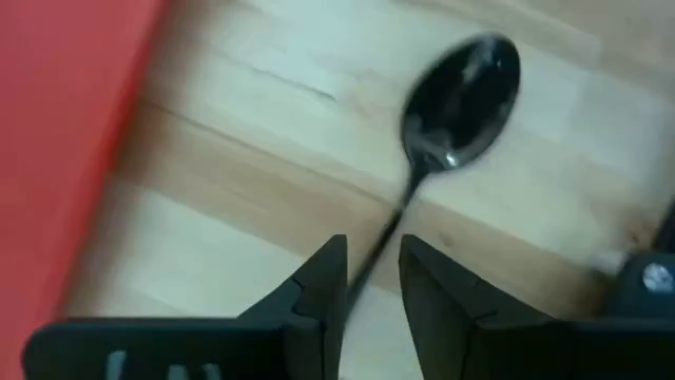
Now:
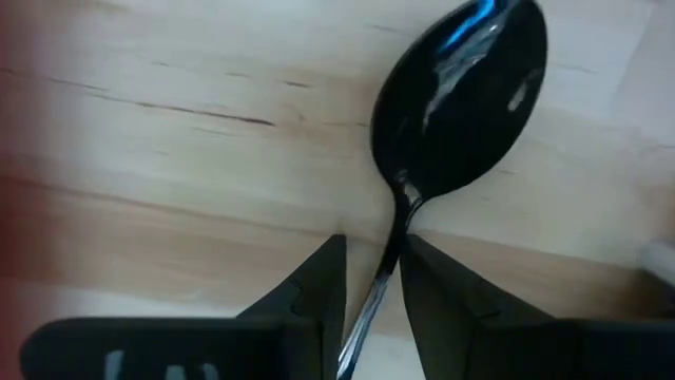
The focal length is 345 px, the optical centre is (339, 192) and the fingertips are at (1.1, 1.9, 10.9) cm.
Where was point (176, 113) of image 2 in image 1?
[274, 79]
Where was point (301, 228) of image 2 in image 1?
[338, 179]
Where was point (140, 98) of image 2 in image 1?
[254, 66]
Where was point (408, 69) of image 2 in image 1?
[429, 83]
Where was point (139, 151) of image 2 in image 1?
[241, 100]
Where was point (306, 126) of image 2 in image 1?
[358, 105]
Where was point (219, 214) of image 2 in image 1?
[282, 156]
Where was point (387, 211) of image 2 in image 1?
[402, 178]
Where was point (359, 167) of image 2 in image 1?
[389, 140]
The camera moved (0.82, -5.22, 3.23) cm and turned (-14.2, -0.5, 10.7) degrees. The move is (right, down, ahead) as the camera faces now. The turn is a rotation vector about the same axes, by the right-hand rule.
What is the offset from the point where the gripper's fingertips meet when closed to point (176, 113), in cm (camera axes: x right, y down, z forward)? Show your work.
Match in image 1: (274, 79)
Lens distortion: small
Without the rotation = (274, 79) rotated by (14.2, 0.5, -10.7) degrees = (239, -9)
Parallax in y = -9 - 113 = -122 px
Pixels from centre = -9 - 192 = -201 px
Depth = (focal length * move down - pixels from centre * move ahead) / parallax = (345 * (-5.22) - (-201) * 3.23) / (-122) = (-1800.9 - (-649.23)) / (-122) = -1151.67 / (-122) = 9.4 cm
Right of the camera = (x - centre x) * depth / focal length = (176 - 339) * 9.4 / 345 = -4.4 cm
Down from the camera = (y - centre y) * depth / focal length = (113 - 192) * 9.4 / 345 = -2.2 cm
From the fingertips = (right, down, depth) - fingertips = (-4.4, -2.2, 9.4) - (1.1, 1.9, 10.9) = (-5.5, -4.1, -1.5) cm
Would the fingertips close on that exact spot? no
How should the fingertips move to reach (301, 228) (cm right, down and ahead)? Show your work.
Match in image 1: (338, 179)
Lens distortion: small
Without the rotation = (338, 179) rotated by (14.2, 0.5, -10.7) degrees = (330, 91)
Parallax in y = 91 - 228 = -137 px
Pixels from centre = 91 - 192 = -101 px
Depth = (focal length * move down - pixels from centre * move ahead) / parallax = (345 * (-5.22) - (-101) * 3.23) / (-137) = (-1800.9 - (-326.23)) / (-137) = -1474.67 / (-137) = 10.8 cm
Right of the camera = (x - centre x) * depth / focal length = (301 - 339) * 10.8 / 345 = -1.2 cm
Down from the camera = (y - centre y) * depth / focal length = (228 - 192) * 10.8 / 345 = 1.1 cm
From the fingertips = (right, down, depth) - fingertips = (-1.2, 1.1, 10.8) - (1.1, 1.9, 10.9) = (-2.3, -0.8, -0.1) cm
Would the fingertips close on that exact spot? maybe
